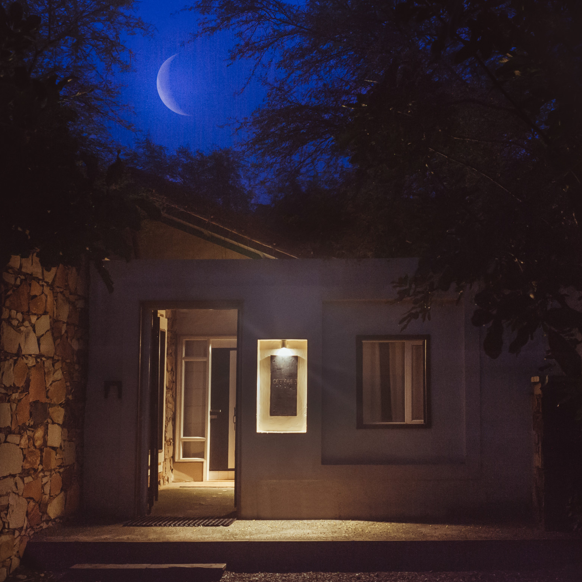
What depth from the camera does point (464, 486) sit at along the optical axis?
7.33 m

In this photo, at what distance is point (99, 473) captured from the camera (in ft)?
24.4

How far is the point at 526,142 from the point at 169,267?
162 inches

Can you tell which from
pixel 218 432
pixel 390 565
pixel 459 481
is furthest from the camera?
pixel 218 432

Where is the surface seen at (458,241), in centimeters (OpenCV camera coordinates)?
(93, -27, 371)

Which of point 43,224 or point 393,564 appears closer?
point 43,224

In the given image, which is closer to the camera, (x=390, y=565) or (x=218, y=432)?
(x=390, y=565)

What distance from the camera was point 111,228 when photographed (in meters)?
4.38

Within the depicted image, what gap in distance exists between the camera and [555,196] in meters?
5.47

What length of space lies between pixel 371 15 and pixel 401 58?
65.9 inches

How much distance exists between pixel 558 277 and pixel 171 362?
8032 millimetres

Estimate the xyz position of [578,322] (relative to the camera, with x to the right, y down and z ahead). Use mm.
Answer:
(1308, 142, 3032)

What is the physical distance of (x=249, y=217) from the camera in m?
15.9

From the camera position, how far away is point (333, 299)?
7.68 m

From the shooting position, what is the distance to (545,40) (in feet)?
11.6

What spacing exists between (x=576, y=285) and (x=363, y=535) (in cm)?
383

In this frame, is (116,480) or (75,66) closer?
(116,480)

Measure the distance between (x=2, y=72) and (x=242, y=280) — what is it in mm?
3552

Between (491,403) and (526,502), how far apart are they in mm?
1125

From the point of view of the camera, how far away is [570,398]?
5.04 meters

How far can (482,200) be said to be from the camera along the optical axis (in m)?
6.49

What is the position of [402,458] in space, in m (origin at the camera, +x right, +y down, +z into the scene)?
(1.26, 1.89, 7.54)

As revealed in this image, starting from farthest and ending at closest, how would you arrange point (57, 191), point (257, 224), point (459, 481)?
1. point (257, 224)
2. point (459, 481)
3. point (57, 191)
